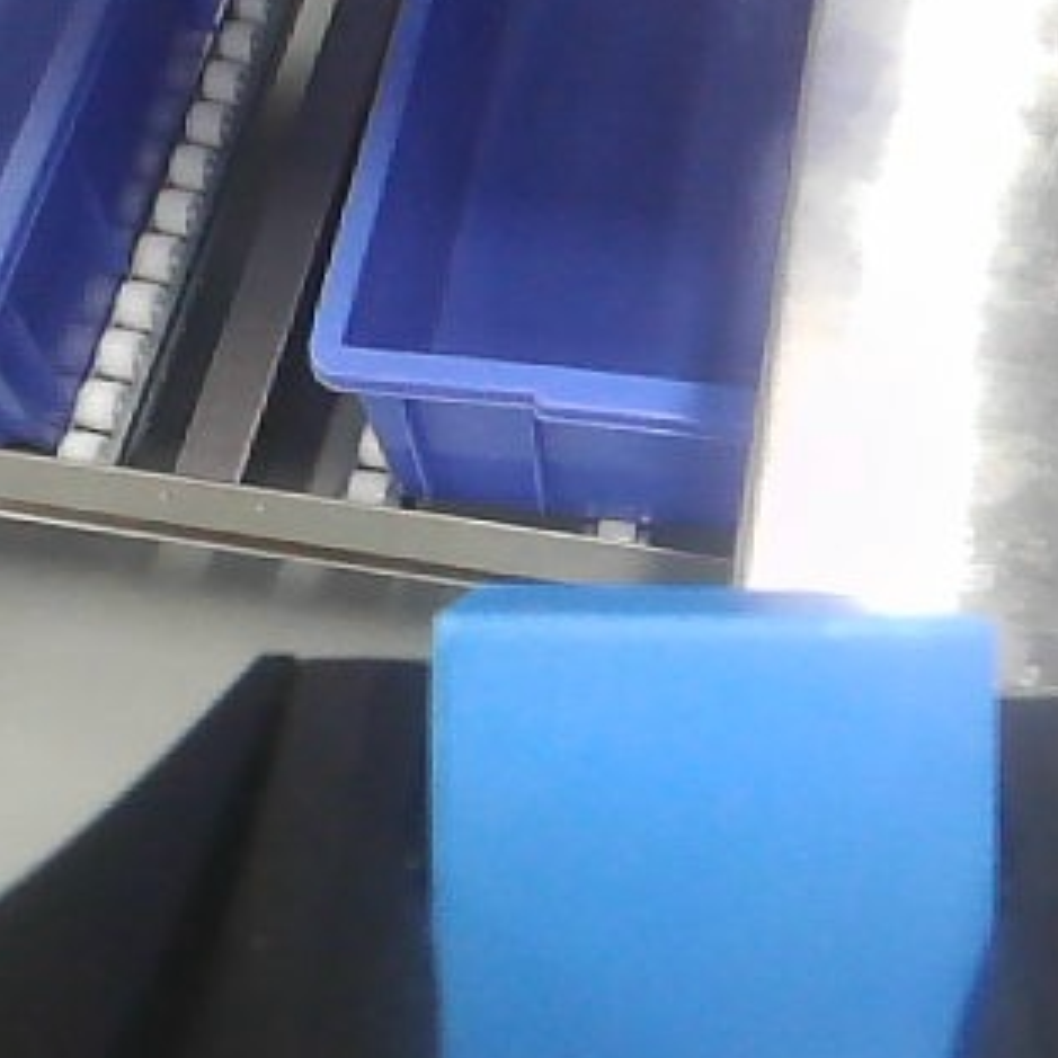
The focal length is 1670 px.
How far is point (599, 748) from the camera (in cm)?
9.6
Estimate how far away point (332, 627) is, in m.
1.044
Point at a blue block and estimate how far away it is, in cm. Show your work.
Position in the image: (711, 839)
Edges: (434, 892), (992, 892)
Size in the image = 992 - 434 = 558 px
Real size ≈ 3.2 cm
Depth = focal length × real size / size in the image = 1670 × 3.2 / 558 = 9.6 cm
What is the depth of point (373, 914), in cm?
9.1
